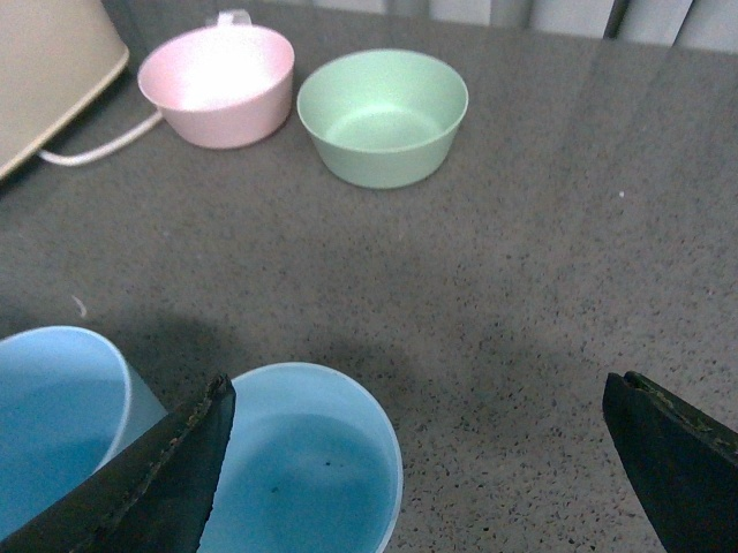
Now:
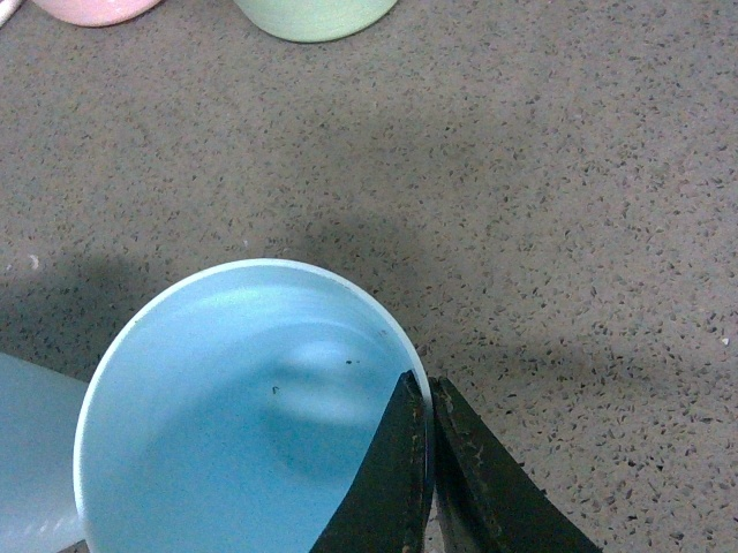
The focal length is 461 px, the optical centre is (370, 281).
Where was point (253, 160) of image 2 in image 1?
[310, 264]
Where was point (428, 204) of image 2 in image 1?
[438, 318]
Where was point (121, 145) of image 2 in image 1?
[212, 235]
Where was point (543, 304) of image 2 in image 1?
[515, 407]
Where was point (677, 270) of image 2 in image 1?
hidden
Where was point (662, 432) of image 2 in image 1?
[597, 520]
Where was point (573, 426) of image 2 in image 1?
[529, 504]
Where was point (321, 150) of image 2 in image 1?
[363, 265]
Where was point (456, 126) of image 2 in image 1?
[465, 265]
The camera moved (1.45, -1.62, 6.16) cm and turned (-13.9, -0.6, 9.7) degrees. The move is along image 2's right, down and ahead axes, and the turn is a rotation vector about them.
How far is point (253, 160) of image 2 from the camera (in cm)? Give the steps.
In image 1: (310, 264)
Lens distortion: small
Corrected for the turn = (310, 264) rotated by (13.9, 0.6, -9.7) degrees = (301, 160)
Disparity in x = 301 - 253 = 48 px
Pixels from centre = 301 - 370 = -69 px
Depth = (focal length * move right - pixels from centre * move ahead) / disparity = (461 * 1.45 - (-69) * 6.16) / 48 = (668.45 - (-425.04)) / 48 = 1093.49 / 48 = 22.8 cm
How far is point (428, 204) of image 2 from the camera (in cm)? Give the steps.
In image 1: (438, 318)
Lens distortion: small
Corrected for the turn = (438, 318) rotated by (13.9, 0.6, -9.7) degrees = (440, 193)
Disparity in x = 440 - 428 = 12 px
Pixels from centre = 440 - 370 = 70 px
Depth = (focal length * move right - pixels from centre * move ahead) / disparity = (461 * 1.45 - 70 * 6.16) / 12 = (668.45 - 431.2) / 12 = 237.25 / 12 = 19.8 cm
